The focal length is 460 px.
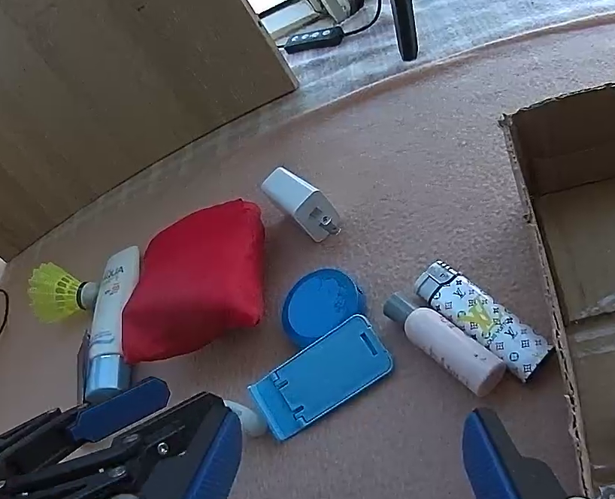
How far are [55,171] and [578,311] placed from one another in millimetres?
563

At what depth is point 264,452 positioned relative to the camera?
246mm

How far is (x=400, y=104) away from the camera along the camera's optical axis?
1.117 feet

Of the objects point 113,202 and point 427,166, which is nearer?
point 427,166

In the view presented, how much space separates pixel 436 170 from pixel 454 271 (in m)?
0.08

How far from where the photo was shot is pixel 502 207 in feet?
0.82

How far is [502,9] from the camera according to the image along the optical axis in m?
0.35

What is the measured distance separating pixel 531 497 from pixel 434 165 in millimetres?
248

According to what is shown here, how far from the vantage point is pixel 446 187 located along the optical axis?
0.28 meters

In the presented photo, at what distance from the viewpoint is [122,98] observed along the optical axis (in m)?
0.44

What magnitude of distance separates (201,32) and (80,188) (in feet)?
0.85

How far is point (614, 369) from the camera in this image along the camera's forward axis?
0.17m

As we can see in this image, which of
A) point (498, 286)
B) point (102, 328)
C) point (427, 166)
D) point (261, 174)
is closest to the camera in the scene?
point (498, 286)

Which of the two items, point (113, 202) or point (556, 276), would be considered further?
point (113, 202)

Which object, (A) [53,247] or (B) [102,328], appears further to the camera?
(A) [53,247]

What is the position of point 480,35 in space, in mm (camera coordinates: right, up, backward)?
(141, 186, -347)

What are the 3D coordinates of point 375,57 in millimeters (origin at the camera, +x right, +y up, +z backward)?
(59, 177, -396)

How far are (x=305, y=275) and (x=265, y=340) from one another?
49 mm

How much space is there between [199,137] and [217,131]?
1.03 inches

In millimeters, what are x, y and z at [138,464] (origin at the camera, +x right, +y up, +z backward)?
(-61, -73, -142)

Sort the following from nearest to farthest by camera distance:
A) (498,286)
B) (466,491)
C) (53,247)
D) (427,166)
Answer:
1. (466,491)
2. (498,286)
3. (427,166)
4. (53,247)

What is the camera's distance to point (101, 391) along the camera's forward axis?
1.022 ft

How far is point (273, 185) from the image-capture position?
12.10 inches
